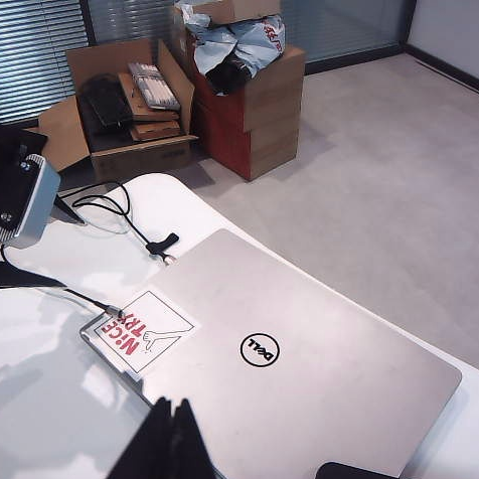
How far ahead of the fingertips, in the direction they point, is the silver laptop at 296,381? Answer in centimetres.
24 centimetres.

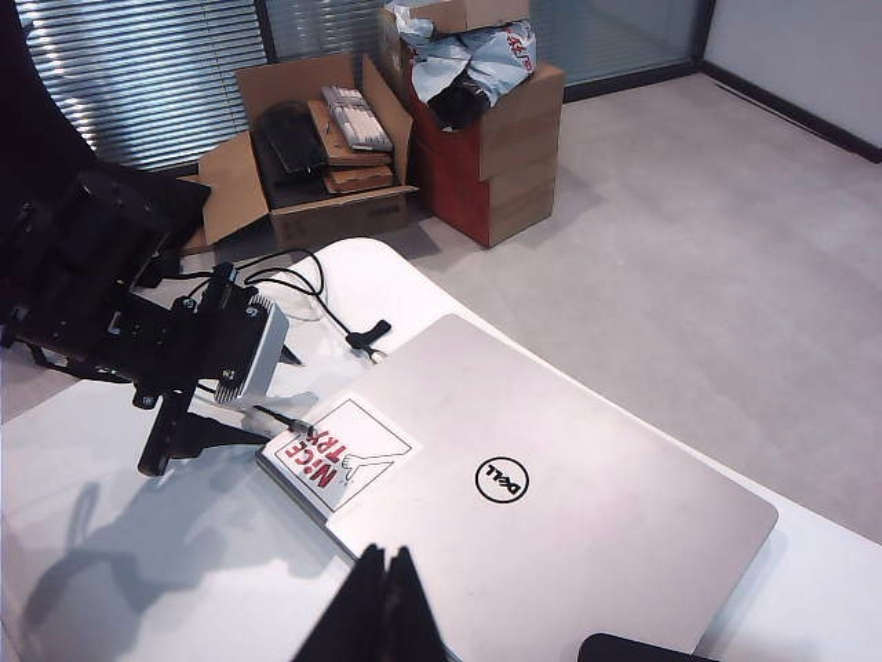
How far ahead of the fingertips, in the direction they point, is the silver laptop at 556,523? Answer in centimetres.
24 centimetres.

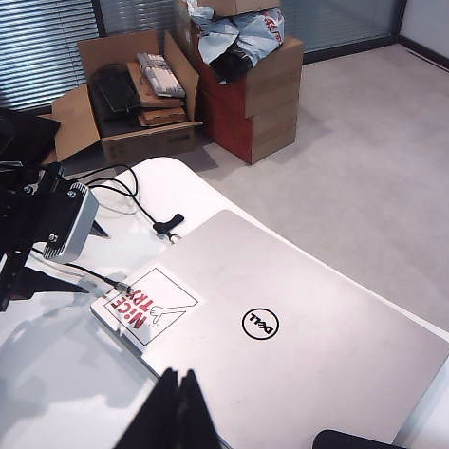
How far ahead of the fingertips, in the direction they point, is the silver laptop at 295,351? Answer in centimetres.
25 centimetres.

